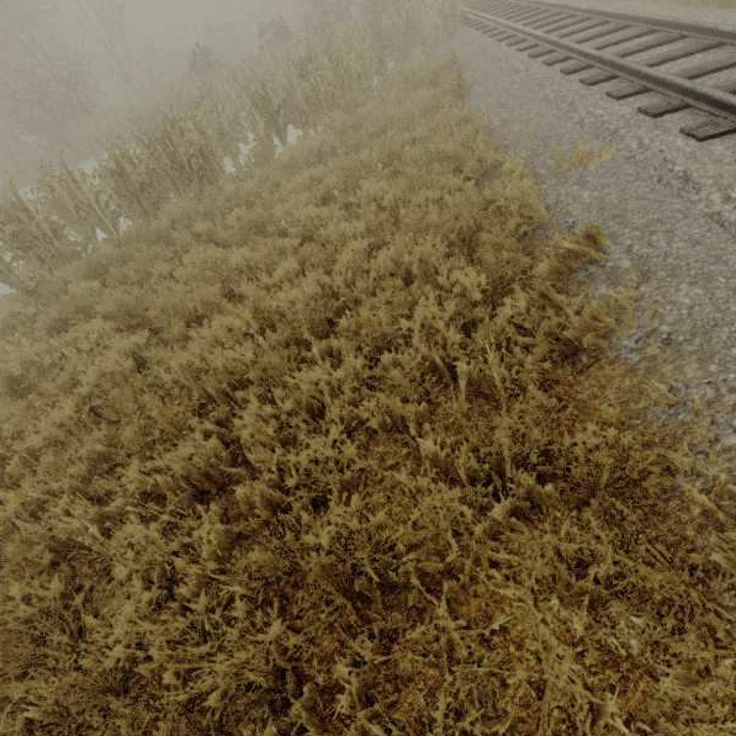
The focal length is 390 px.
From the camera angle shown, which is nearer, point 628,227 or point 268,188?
point 628,227

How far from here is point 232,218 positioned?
760 cm

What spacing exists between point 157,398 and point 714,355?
471cm

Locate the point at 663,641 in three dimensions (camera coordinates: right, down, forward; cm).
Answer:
(161, 149, 209)

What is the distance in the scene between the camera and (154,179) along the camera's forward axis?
9.40 metres

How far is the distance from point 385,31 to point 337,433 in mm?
19389

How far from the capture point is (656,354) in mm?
3047

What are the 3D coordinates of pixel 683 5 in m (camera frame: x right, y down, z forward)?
(7.47, -8.55, 9.46)

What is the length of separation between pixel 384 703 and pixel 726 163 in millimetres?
5626

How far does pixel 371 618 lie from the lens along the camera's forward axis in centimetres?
262

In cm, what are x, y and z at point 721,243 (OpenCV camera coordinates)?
(310, -109, 345)

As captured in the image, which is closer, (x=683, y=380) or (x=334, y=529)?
(x=334, y=529)

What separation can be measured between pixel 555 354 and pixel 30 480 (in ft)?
16.6

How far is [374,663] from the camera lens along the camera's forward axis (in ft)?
7.69

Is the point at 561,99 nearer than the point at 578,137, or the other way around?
the point at 578,137

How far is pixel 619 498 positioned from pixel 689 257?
2.29 meters

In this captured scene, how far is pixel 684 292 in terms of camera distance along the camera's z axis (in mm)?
3196

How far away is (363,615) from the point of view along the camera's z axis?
104 inches

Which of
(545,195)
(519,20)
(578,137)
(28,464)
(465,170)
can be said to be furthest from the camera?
(519,20)

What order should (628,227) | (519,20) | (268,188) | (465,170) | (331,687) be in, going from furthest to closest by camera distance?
(519,20) > (268,188) > (465,170) > (628,227) > (331,687)

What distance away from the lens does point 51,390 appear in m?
5.27

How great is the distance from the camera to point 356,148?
9.14 metres
